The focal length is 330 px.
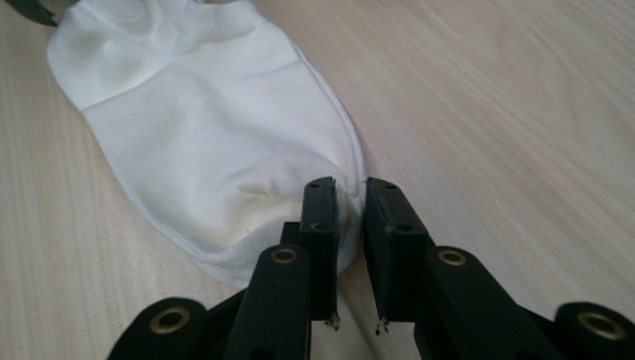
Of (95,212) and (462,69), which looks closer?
(95,212)

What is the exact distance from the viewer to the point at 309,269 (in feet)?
0.206

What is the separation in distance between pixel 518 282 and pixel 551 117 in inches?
2.84

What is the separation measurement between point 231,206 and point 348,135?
1.65 inches

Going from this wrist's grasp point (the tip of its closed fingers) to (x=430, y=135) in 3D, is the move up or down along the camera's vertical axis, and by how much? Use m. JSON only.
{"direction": "up", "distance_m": 0.025}

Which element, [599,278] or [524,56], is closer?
[599,278]

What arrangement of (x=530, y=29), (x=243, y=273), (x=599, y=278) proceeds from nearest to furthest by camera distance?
(x=243, y=273), (x=599, y=278), (x=530, y=29)

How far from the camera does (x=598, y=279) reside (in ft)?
0.358

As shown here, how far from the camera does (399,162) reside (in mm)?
129

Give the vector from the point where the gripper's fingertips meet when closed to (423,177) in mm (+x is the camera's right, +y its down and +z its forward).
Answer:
(32, -7, 14)

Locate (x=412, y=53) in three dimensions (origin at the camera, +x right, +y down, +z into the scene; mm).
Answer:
(45, -59, 151)

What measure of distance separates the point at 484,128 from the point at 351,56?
6.7cm

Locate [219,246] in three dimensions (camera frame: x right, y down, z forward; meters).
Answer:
(-0.028, 0.019, 0.092)

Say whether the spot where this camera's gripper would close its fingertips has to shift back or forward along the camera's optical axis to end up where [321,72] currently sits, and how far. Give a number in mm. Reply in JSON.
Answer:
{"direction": "forward", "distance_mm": 35}

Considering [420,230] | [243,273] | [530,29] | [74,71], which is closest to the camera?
[420,230]

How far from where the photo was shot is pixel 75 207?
0.413 ft

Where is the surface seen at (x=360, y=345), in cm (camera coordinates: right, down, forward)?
(1.4, 5.3, 10.3)

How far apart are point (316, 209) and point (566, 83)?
0.137m

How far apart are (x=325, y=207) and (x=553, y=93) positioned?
126 millimetres

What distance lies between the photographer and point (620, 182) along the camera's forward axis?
12.3cm

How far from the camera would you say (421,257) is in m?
0.069

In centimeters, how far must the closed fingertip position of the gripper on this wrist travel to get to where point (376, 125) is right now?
4.1

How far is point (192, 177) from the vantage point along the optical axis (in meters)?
0.098

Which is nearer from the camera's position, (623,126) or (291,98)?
(291,98)

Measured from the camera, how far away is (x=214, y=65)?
125 millimetres

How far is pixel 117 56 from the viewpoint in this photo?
132 millimetres

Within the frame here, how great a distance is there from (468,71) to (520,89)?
0.023 metres
